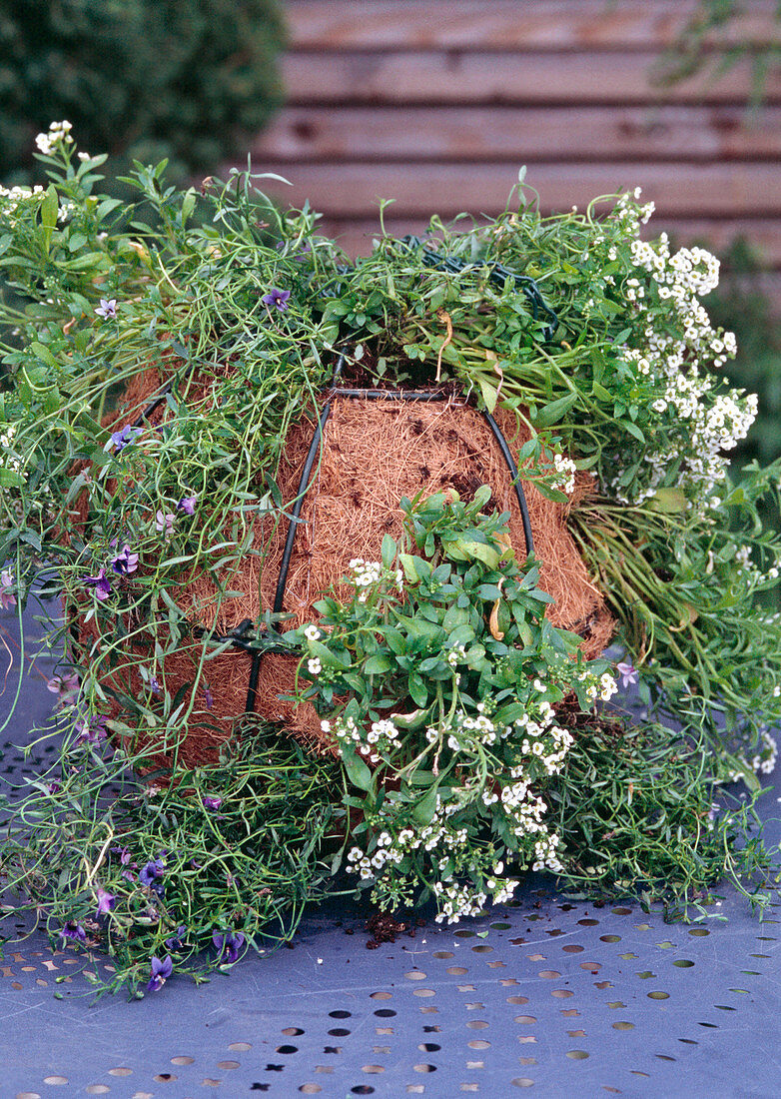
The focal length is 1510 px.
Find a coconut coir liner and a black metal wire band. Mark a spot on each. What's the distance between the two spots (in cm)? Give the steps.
Coconut coir liner: at (358, 530), depth ~ 86.8 cm
Black metal wire band: at (287, 550), depth ~ 86.0 cm
Gap across the image ~ 4.2 cm
Depth gap = 86.8 - 86.0 = 0.8 cm
Straight-line distance = sqrt(gap across the image**2 + depth gap**2) = sqrt(4.2**2 + 0.8**2) = 4.3 cm
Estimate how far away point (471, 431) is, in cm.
89.0
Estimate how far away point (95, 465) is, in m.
0.858
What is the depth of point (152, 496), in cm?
85.5
